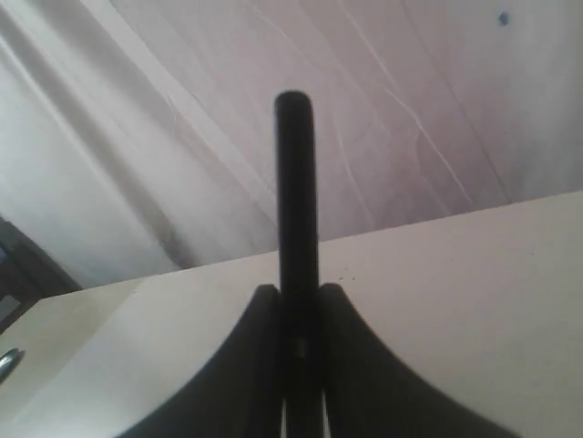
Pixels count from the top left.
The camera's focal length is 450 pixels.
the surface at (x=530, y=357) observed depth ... 302 mm
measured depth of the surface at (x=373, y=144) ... 612 mm
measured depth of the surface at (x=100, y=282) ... 1770 mm
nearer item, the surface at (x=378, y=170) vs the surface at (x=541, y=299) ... the surface at (x=541, y=299)
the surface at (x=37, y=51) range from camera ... 916 mm
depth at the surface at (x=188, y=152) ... 860 mm
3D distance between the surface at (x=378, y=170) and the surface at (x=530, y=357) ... 368 mm
